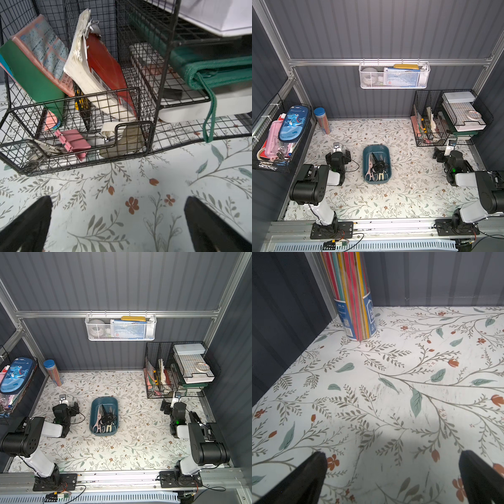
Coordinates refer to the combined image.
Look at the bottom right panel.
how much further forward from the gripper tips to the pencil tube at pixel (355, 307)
7.9 inches
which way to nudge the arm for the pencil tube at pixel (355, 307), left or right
left
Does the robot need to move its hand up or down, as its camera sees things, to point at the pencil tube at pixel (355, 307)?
up
